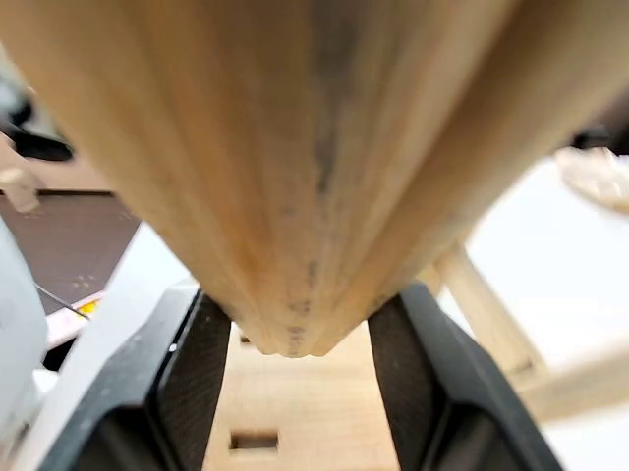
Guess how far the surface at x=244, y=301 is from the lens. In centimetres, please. The surface at x=244, y=301 is at a depth of 6.9 centimetres.
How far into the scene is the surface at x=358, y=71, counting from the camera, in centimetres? The surface at x=358, y=71 sits 3.2 centimetres from the camera.
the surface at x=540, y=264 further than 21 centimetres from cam yes
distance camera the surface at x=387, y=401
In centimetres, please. From the lens, the surface at x=387, y=401 is about 7.7 centimetres away.
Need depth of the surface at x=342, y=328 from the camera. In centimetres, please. The surface at x=342, y=328 sits 8.6 centimetres from the camera.
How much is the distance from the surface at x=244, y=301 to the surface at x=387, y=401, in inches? The straight-line distance between the surface at x=244, y=301 and the surface at x=387, y=401 is 1.8 inches.
